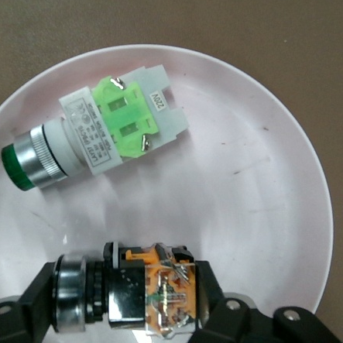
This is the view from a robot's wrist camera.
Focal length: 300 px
Input: Along the viewing direction, how far away is the orange switch @ 145,289, in cm?
Output: 12.8cm
Input: How wide is the green-and-white switch @ 95,134, so I know how far to open the claw, in cm?
Output: 3.6cm
Input: Checking: how far is the green-and-white switch @ 95,134 from my camera right now, in cm?
Output: 12.8cm
Input: Can you measure the green-and-white switch @ 95,134 to the orange switch @ 145,289, in cm?
Output: 7.0cm
Input: How big is the green-and-white switch @ 95,134 along its longest side, in cm?
Output: 7.7cm
